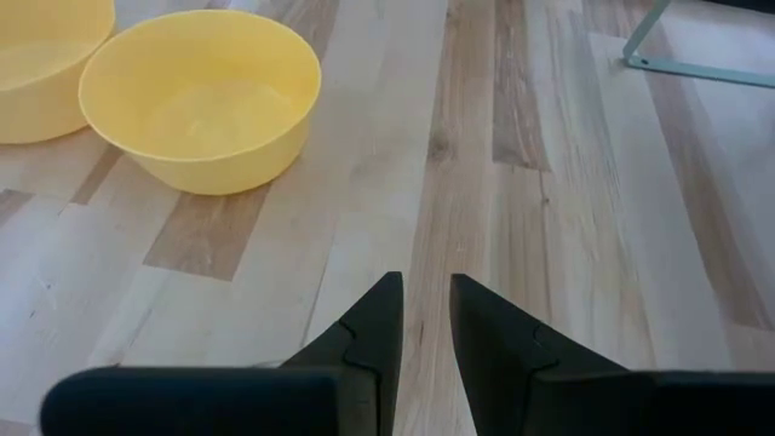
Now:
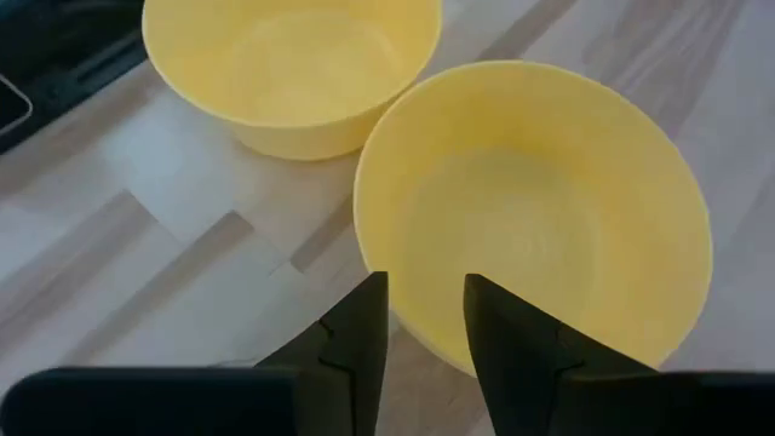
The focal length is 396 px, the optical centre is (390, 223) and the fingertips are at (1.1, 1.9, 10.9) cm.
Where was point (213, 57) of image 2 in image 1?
out of view
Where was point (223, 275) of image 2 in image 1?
[14, 231]
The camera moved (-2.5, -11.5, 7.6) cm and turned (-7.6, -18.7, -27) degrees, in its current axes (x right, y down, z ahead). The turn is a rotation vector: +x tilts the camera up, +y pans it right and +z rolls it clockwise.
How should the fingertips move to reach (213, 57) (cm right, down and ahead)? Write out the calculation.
In image 1: out of view, so can't triangulate
Depth ≈ 17.5 cm
Right of the camera = (x − centre x) × depth / focal length = (213 − 390) × 17.5 / 396 = -7.8 cm
Down from the camera = (y − centre y) × depth / focal length = (57 − 223) × 17.5 / 396 = -7.3 cm
From the fingertips = (right, down, depth) − fingertips = (-7.8, -7.3, 17.5) − (1.1, 1.9, 10.9) = (-8.9, -9.2, 6.6) cm
Between the fingers? no
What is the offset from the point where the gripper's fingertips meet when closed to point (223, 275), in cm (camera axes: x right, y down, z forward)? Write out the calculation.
In image 1: (14, 231)
Lens distortion: small
With the camera's turn undone = (14, 231) rotated by (7.6, 18.7, 27) degrees = (236, 67)
Parallax in y = 67 − 275 = -208 px
Pixels from centre = 67 − 223 = -156 px
Depth = (focal length × move down − pixels from centre × move ahead) / parallax = (396 × (-11.5) − (-156) × 7.6) / (-208) = (-4554 − (-1185.6)) / (-208) = -3368.4 / (-208) = 16.2 cm
Right of the camera = (x − centre x) × depth / focal length = (223 − 390) × 16.2 / 396 = -6.8 cm
Down from the camera = (y − centre y) × depth / focal length = (275 − 223) × 16.2 / 396 = 2.1 cm
From the fingertips = (right, down, depth) − fingertips = (-6.8, 2.1, 16.2) − (1.1, 1.9, 10.9) = (-7.9, 0.2, 5.3) cm
Between the fingers? no
